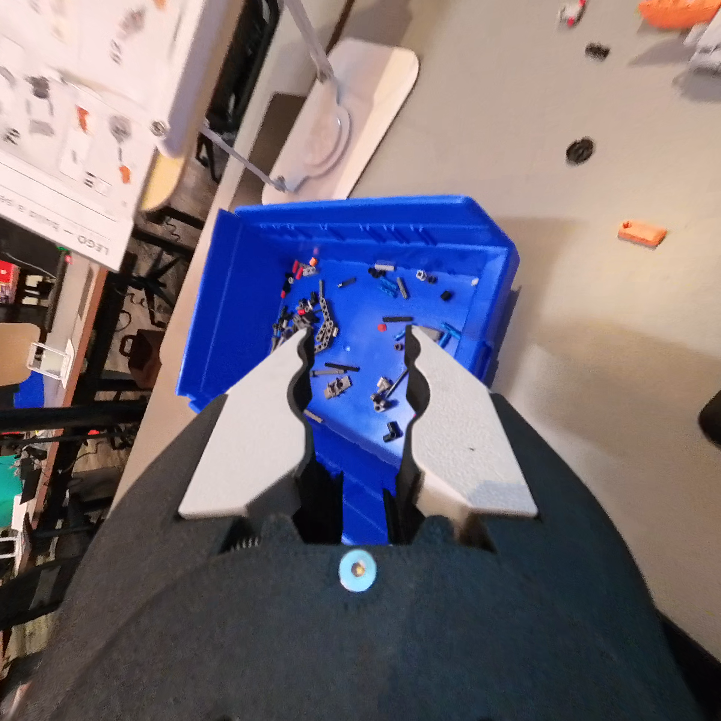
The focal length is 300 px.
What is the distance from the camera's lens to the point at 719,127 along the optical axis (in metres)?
0.178

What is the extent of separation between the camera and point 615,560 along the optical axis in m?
0.054

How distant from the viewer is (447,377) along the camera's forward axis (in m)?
0.099

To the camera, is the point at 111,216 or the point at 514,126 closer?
the point at 514,126

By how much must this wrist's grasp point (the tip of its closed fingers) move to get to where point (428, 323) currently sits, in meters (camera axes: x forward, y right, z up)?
(0.123, 0.061, 0.018)

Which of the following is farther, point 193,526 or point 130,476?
point 130,476

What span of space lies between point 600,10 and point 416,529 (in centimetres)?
38.8

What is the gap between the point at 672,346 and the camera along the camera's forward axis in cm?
18.2

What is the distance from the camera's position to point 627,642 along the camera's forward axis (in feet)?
0.147

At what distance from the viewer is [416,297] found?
284 mm

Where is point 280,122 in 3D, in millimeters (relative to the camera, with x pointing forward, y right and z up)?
(449, -119, 353)

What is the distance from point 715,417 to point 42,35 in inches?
20.03

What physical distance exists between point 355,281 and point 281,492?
0.942 ft

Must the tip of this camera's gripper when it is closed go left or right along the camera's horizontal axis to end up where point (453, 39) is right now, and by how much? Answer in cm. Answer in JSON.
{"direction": "right", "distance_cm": 8.9}

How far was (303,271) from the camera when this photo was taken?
37.0 centimetres

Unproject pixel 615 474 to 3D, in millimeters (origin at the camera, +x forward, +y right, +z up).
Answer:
(191, 161, -72)

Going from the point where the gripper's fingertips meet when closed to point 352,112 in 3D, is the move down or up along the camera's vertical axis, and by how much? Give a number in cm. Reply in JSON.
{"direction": "up", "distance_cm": 27.7}

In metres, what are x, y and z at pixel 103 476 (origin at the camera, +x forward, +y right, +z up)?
(2.627, -2.229, -1.009)

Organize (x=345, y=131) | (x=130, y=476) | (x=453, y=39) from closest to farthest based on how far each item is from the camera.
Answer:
(x=453, y=39) → (x=345, y=131) → (x=130, y=476)

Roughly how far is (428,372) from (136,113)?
1.048 feet

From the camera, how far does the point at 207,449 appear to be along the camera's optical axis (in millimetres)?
75

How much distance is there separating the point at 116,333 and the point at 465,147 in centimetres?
331.7

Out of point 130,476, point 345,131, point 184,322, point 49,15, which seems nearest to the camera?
point 49,15

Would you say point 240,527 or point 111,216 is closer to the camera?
point 240,527

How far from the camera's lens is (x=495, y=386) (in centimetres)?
23.9

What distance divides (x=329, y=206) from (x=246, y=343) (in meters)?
0.221

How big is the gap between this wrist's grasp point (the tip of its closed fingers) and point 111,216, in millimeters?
274
